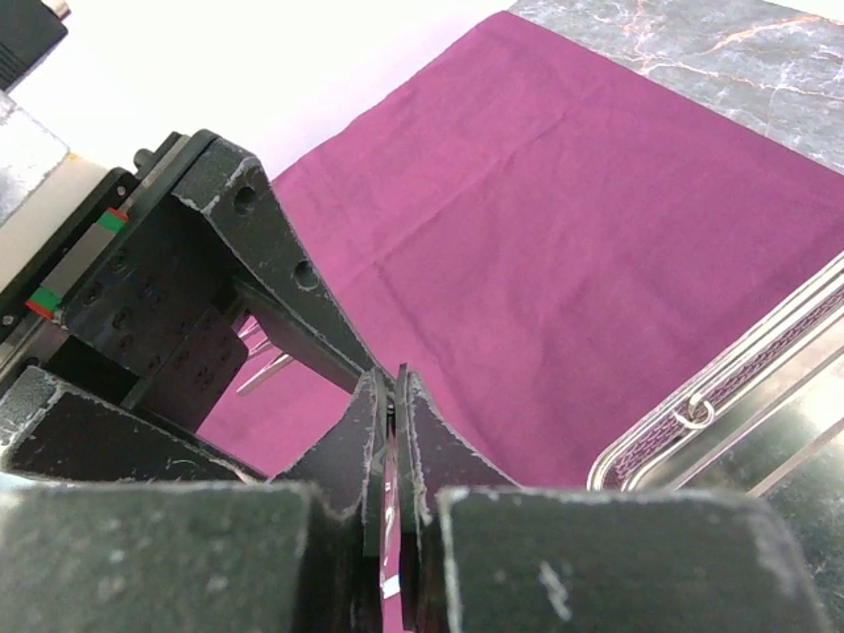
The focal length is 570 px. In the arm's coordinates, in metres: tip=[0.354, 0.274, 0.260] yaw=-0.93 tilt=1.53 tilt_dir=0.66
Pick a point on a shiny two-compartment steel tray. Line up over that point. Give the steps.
Shiny two-compartment steel tray: at (811, 422)
Spot straight below the gripper: (588, 575)
Offset right in the image ≈ 0.135 m
Offset up in the image ≈ 0.062 m
Image right, in the arm's axes = (cos(yaw), sin(yaw)) = (cos(-0.93), sin(-0.93)) = (0.598, -0.802)
Image up, in the arm's axes = (-sin(yaw), cos(yaw)) = (0.802, 0.598)
Move = offset right × image right + offset up × image up = 0.135 × (0.598, -0.802) + 0.062 × (0.802, 0.598) = (0.130, -0.071) m
Goal = tip + move = (0.354, 0.274) + (0.130, -0.071) = (0.484, 0.203) m
Length of the move = √(0.130² + (-0.071)²) = 0.148 m
Lined up to begin with (within 0.02 m)? 0.148 ≥ 0.02, so no
